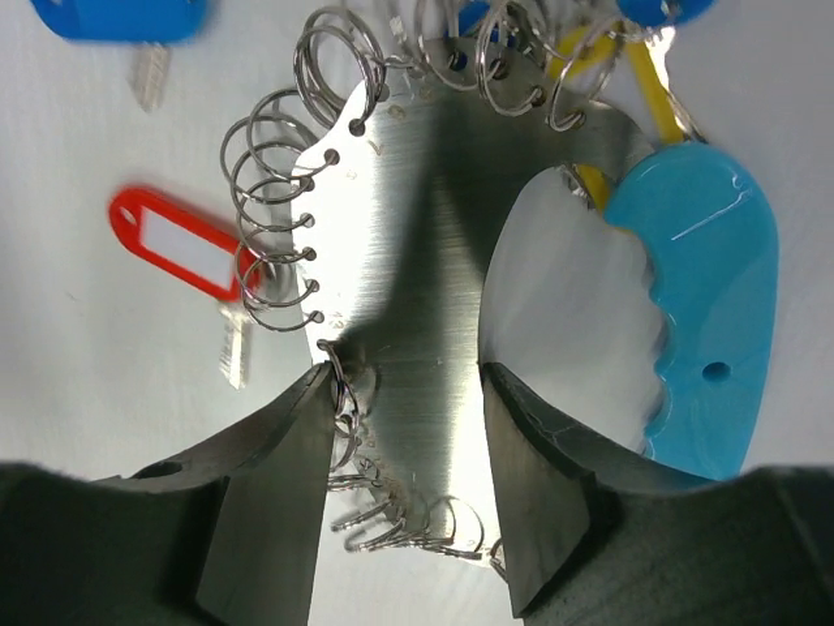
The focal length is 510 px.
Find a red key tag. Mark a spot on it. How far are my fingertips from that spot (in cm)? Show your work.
Where the fingertips would meet: pixel (410, 372), depth ≈ 14.9 cm
Red key tag: pixel (166, 235), depth ≈ 14.8 cm
Forward = object depth - fingertip depth = 14.8 - 14.9 = -0.1 cm
Right of the fingertips ≈ -7.1 cm
Down from the fingertips ≈ -4.0 cm
Total distance = √(forward² + right² + down²) = √((-0.1)² + (-7.1)² + (-4.0)²) = 8.1 cm
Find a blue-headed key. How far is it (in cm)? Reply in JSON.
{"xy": [80, 20], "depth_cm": 12.2}
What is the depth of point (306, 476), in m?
0.104
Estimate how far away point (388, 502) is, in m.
0.179
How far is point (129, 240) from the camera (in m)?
0.151
